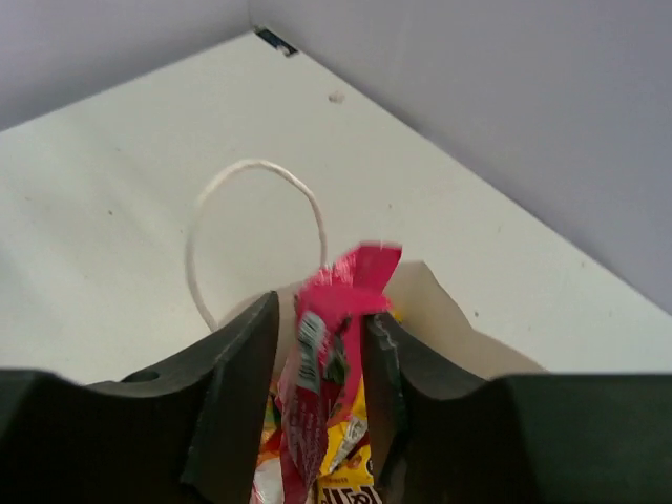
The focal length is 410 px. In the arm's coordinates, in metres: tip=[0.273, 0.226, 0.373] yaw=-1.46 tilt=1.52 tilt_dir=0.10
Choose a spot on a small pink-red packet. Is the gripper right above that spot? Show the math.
Small pink-red packet: pixel (320, 377)
Spot straight below the gripper: (318, 303)
Gap right in the picture ≈ 0.001 m
Gap up in the picture ≈ -0.023 m
Picture right, in the arm's axes = (cos(yaw), sin(yaw)) = (cos(-1.46), sin(-1.46)) = (0.111, -0.994)
Picture up, in the arm's axes = (-sin(yaw), cos(yaw)) = (0.994, 0.111)
Move = gap right × picture right + gap up × picture up = 0.001 × (0.111, -0.994) + (-0.023) × (0.994, 0.111) = (-0.023, -0.004) m
Goal = tip + move = (0.273, 0.226) + (-0.023, -0.004) = (0.250, 0.222) m
Distance to move = √((-0.023)² + (-0.004)²) = 0.023 m
Lined up (within 0.02 m)? 0.023 ≥ 0.02, so no
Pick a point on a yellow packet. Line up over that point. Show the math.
Yellow packet: pixel (349, 485)
Spot straight below the gripper: (318, 303)
Gap right in the picture ≈ 0.033 m
Gap up in the picture ≈ -0.037 m
Picture right, in the arm's axes = (cos(yaw), sin(yaw)) = (cos(-1.46), sin(-1.46)) = (0.111, -0.994)
Picture up, in the arm's axes = (-sin(yaw), cos(yaw)) = (0.994, 0.111)
Move = gap right × picture right + gap up × picture up = 0.033 × (0.111, -0.994) + (-0.037) × (0.994, 0.111) = (-0.033, -0.037) m
Goal = tip + move = (0.273, 0.226) + (-0.033, -0.037) = (0.240, 0.189) m
Distance to move = √((-0.033)² + (-0.037)²) = 0.050 m
Lined up before the move (within 0.02 m)? 0.050 ≥ 0.02, so no
